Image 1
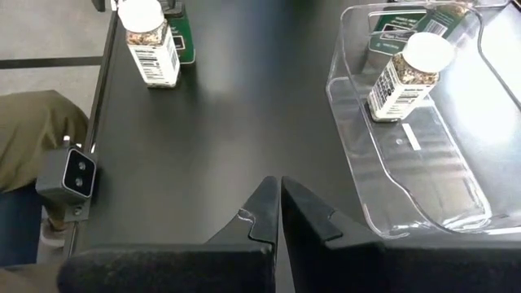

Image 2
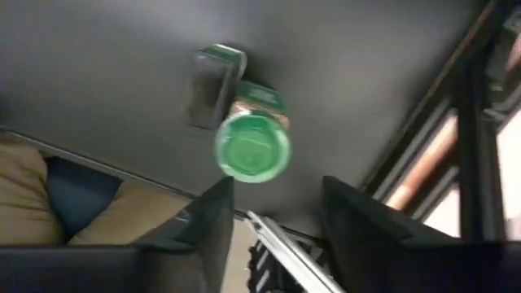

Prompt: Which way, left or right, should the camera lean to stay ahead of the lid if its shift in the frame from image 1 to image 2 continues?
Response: left

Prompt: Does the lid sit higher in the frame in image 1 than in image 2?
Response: yes

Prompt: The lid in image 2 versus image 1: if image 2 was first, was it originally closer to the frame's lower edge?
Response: yes

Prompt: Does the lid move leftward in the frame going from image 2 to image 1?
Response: no

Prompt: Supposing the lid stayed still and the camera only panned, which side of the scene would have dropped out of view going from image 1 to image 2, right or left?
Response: left

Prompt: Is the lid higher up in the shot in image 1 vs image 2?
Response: yes

